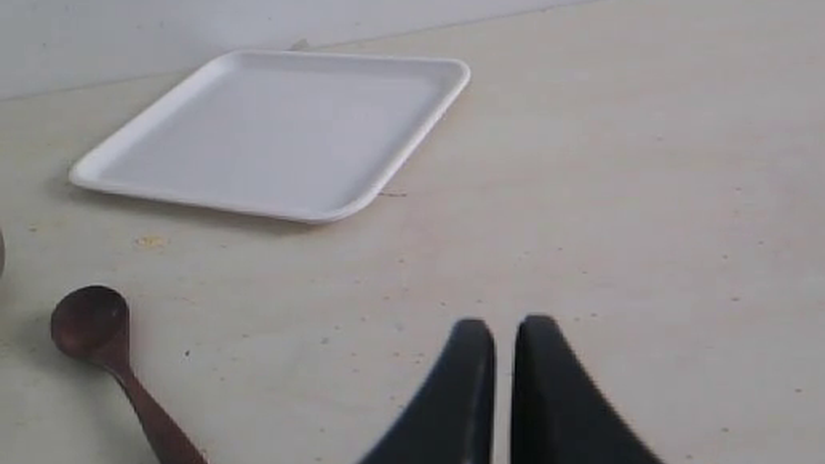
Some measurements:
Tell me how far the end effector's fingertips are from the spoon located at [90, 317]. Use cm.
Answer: 39.3
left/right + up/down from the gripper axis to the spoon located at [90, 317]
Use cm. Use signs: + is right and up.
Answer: (-22.5, -15.9)
